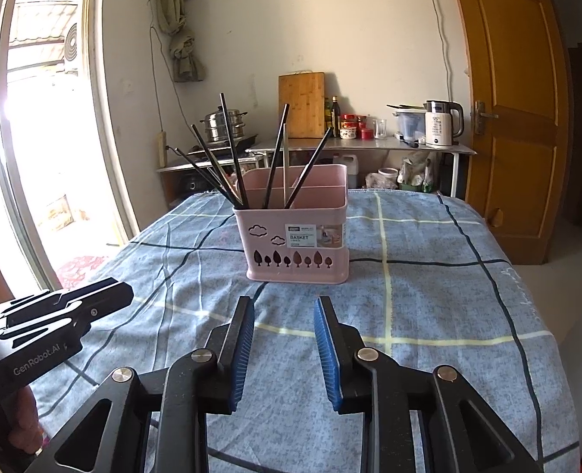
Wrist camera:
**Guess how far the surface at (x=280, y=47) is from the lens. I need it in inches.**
56.3in.

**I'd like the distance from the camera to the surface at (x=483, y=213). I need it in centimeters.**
125.2cm.

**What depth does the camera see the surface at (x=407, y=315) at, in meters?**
0.279m.

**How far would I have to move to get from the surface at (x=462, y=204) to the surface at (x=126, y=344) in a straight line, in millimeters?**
705mm.

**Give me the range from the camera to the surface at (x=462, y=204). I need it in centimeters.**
53.5cm.

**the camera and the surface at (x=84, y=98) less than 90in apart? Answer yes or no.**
Yes.

